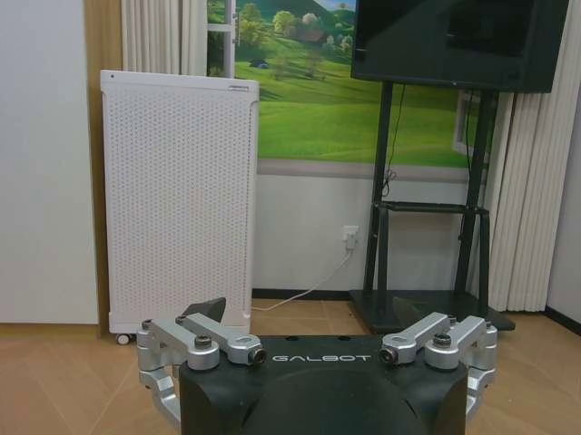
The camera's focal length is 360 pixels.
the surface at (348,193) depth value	75.4 in
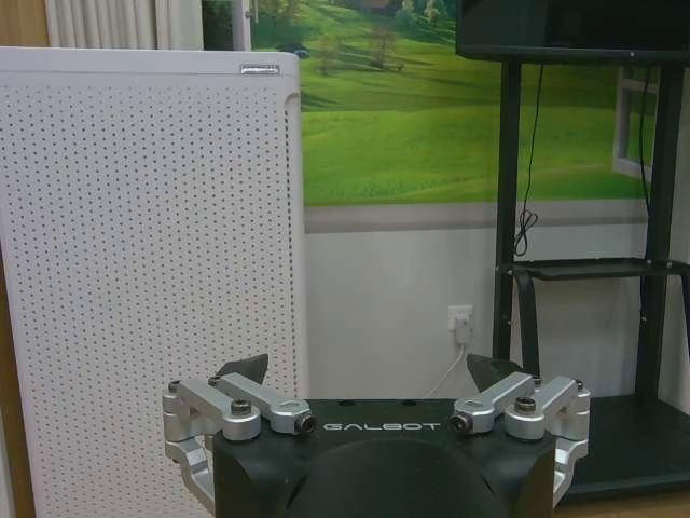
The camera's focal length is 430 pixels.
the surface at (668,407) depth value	55.2 in
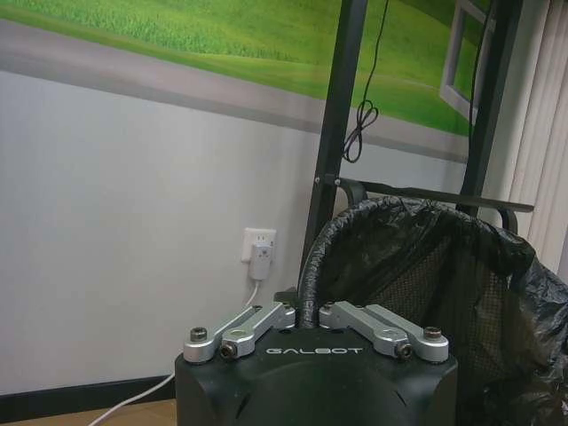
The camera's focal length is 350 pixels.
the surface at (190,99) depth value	29.5 in
